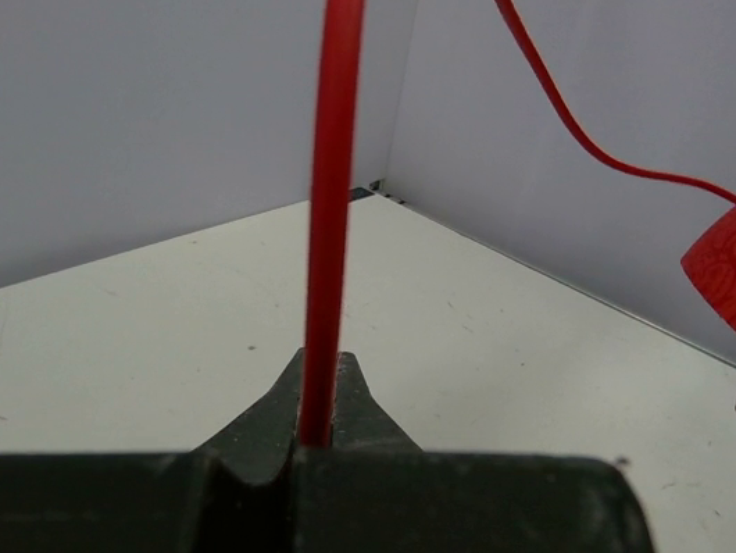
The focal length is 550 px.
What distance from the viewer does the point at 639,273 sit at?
0.71 meters

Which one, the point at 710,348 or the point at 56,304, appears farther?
the point at 710,348

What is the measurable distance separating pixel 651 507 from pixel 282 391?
1.382ft

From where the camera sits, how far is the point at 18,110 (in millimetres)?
477

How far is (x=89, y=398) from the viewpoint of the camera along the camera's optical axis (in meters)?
0.42

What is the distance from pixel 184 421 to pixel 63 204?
0.915ft

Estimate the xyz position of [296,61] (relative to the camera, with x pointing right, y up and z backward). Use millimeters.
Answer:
(-89, 266, -685)

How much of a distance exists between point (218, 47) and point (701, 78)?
0.53 meters

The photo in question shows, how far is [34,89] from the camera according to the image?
479 mm

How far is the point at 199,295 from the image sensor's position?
0.56 meters

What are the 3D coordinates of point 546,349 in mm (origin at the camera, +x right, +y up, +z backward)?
(188, -77, -580)

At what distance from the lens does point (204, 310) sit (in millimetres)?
544

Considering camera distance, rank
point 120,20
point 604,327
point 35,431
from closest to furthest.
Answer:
point 35,431 < point 120,20 < point 604,327

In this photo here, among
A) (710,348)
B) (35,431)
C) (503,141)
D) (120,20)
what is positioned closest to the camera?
(35,431)

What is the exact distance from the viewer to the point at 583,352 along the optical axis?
1.920 feet

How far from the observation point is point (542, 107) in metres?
0.73

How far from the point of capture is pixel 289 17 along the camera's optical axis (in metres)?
0.65

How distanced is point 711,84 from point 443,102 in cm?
34.2

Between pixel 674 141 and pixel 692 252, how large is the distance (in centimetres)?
48.3

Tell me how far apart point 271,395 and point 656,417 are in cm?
51.1

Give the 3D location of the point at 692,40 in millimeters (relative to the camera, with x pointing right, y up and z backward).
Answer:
(349, 253, -607)

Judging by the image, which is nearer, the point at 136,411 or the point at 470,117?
the point at 136,411

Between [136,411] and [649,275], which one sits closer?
[136,411]
